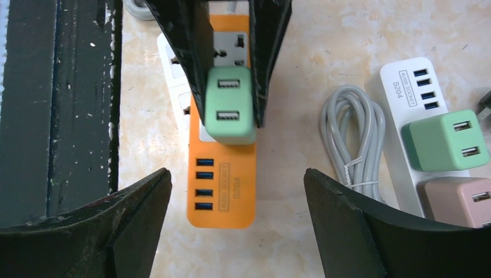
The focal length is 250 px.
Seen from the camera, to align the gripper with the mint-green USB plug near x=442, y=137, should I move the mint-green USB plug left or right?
left

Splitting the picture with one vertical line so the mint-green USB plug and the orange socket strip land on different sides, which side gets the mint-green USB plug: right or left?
right

